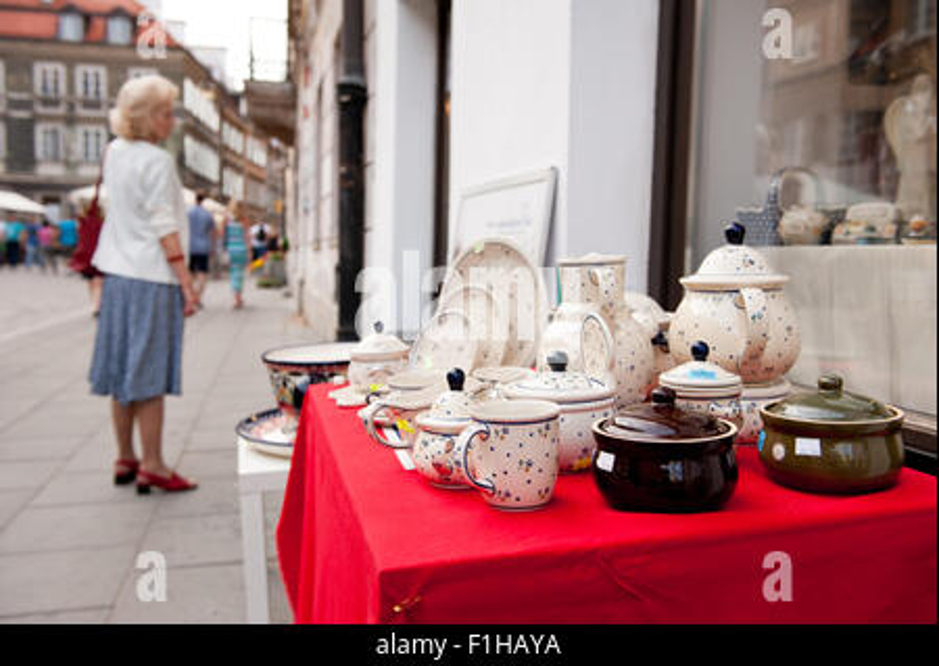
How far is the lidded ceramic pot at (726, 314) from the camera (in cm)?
111.9
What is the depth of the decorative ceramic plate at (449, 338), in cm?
160.1
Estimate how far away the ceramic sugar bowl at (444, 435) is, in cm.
99.8
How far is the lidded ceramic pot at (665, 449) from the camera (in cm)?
87.3
